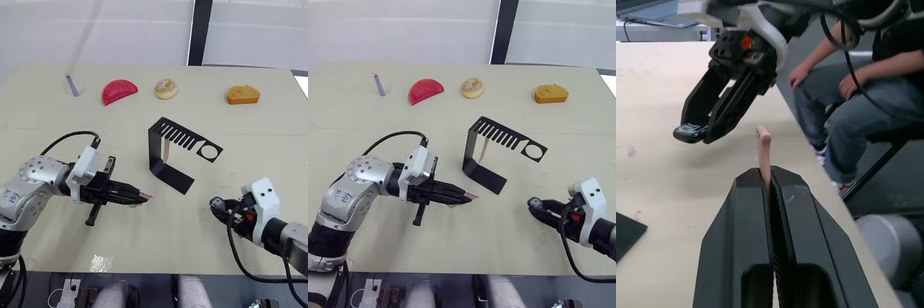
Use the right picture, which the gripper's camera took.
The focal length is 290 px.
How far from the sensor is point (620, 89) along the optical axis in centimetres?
40.8

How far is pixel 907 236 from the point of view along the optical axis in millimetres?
381

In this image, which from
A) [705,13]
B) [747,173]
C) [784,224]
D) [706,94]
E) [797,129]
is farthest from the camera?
[797,129]

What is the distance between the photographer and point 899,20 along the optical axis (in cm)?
31.7

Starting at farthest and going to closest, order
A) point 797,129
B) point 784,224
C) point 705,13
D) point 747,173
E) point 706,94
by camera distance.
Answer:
1. point 797,129
2. point 706,94
3. point 705,13
4. point 747,173
5. point 784,224

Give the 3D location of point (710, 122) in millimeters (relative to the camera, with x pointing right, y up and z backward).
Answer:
(-55, 29, -262)

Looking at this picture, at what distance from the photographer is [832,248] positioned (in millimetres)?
66

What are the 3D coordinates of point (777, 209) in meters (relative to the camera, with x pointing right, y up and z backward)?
(0.002, -0.014, -0.074)

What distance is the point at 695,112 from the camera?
28.1cm

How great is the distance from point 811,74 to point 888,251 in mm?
820

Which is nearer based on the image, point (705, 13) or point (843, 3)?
point (705, 13)

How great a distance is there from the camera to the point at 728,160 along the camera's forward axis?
11.59 inches

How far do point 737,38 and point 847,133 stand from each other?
78.2cm

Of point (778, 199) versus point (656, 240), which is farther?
point (656, 240)

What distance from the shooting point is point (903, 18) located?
1.039ft

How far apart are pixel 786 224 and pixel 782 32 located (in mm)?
248

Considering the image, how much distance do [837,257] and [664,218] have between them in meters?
0.20

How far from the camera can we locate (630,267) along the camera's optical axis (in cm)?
20.1

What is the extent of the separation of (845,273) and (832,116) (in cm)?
97.3

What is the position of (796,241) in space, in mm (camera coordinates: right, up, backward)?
(6, -19, -65)

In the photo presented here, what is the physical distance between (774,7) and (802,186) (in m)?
0.24

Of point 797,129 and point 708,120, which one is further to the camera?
point 797,129

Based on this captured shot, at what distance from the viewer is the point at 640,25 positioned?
80.2 centimetres
